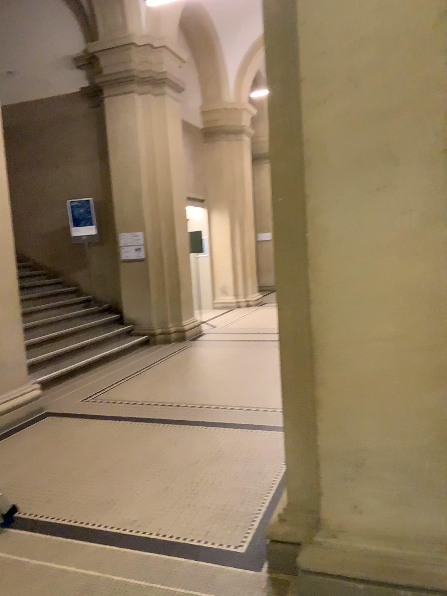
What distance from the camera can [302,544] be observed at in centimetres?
222

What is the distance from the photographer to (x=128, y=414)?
454cm

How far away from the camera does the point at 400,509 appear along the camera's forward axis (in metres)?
1.98

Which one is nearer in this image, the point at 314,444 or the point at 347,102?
the point at 347,102

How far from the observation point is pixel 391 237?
187cm

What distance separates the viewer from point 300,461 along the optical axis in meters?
2.28

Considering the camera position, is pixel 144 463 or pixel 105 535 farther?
pixel 144 463

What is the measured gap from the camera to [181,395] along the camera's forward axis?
4953 millimetres

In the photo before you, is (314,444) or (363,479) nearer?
(363,479)

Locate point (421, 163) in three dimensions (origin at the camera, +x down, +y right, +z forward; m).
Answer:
(-0.49, 0.72, 1.80)

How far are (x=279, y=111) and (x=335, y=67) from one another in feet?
1.20

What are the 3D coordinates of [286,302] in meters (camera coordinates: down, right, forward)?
(0.03, 0.28, 2.20)

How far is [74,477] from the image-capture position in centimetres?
336

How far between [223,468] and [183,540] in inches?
32.8

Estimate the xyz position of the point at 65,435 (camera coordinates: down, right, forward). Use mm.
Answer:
(1163, -1331, 4141)

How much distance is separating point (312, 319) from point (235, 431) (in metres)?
2.23

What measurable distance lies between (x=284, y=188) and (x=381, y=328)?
2.44 ft

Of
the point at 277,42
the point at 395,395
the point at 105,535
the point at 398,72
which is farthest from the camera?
the point at 105,535

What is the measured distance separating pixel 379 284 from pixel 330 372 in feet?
1.33

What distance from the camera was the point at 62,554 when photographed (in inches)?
98.8

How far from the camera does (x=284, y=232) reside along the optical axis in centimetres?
220

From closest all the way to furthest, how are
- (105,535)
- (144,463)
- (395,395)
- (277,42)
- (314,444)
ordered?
1. (395,395)
2. (277,42)
3. (314,444)
4. (105,535)
5. (144,463)

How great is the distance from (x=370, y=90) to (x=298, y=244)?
2.18 feet
